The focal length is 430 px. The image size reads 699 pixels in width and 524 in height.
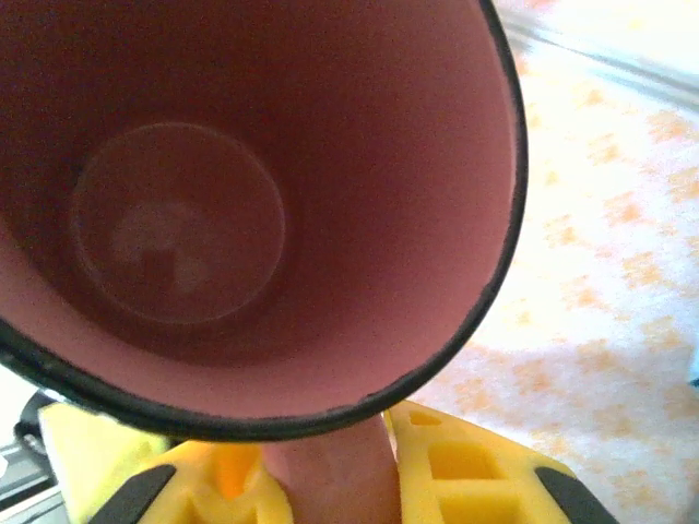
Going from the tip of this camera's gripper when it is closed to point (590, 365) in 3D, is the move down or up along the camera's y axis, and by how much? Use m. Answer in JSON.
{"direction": "down", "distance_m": 0.121}

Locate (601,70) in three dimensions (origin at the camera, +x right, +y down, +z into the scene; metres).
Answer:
(0.378, -0.288, 0.646)

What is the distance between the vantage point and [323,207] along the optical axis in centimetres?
11.8

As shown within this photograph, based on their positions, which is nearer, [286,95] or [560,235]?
[286,95]

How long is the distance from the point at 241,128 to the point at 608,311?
656mm

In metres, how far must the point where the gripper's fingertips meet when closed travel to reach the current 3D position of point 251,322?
0.043

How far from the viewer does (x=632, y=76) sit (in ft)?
2.069

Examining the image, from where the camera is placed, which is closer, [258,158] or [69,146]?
[69,146]

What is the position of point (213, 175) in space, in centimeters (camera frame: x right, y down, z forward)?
(-4.1, -2.4, 12.5)

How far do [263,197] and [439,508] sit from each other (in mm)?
98

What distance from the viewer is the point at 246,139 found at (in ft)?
0.405

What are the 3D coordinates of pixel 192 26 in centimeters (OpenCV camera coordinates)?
(-3.3, -4.8, 8.7)

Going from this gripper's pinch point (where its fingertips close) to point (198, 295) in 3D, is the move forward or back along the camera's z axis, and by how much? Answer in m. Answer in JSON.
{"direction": "forward", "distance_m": 0.030}

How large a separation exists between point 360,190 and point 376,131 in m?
0.015

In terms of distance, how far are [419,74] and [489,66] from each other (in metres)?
0.015

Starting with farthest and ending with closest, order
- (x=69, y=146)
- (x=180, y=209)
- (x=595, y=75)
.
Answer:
(x=595, y=75)
(x=180, y=209)
(x=69, y=146)

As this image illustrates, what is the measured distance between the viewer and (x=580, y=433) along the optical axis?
0.614m

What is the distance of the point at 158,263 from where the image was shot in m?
0.121

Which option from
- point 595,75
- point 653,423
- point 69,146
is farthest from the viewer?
point 595,75

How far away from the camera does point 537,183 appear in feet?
2.170

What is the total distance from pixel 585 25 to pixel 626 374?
51.3cm

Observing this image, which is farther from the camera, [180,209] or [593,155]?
[593,155]

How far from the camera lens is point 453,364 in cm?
65.8

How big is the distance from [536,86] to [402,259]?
71.0 cm

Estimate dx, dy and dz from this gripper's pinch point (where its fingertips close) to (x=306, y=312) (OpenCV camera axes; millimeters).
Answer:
(-12, -22, 10)

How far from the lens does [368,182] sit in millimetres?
101

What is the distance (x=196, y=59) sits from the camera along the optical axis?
96 millimetres
